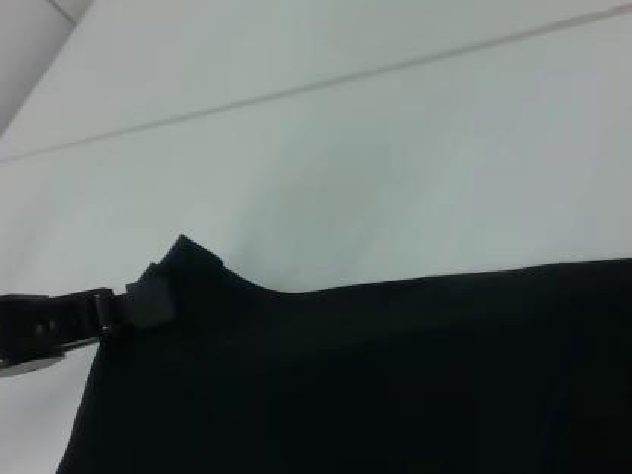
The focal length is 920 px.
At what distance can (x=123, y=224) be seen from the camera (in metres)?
0.55

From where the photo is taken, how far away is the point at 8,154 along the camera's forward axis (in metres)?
0.77

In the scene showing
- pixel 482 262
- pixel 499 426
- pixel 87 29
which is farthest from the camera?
pixel 87 29

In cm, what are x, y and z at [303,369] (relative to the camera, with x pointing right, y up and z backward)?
(-0.5, -5.1, -34.9)

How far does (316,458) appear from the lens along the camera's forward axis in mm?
316

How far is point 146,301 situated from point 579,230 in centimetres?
18.5

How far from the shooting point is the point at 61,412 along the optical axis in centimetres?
46.0

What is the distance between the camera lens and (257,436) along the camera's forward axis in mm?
341

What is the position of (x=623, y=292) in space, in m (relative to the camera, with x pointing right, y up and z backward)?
(0.095, -0.017, -0.289)

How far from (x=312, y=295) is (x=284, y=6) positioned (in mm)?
274

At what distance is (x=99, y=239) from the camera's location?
0.56 m

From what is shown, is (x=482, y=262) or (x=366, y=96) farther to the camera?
(x=366, y=96)

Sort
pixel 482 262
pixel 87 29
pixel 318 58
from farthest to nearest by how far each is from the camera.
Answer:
pixel 87 29, pixel 318 58, pixel 482 262

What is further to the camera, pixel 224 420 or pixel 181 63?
pixel 181 63

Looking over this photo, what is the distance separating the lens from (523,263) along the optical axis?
0.33 meters

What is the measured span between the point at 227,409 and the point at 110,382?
7.9 centimetres

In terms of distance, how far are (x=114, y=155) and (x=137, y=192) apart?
7.1 centimetres

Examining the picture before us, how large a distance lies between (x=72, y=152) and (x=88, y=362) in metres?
0.25

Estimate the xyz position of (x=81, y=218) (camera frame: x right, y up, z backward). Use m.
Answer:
(-0.153, 0.012, -0.597)

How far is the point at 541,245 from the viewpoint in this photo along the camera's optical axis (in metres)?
0.33

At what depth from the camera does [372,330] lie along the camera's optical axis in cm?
34.5

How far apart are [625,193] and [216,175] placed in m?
0.25

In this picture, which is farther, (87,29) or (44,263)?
(87,29)
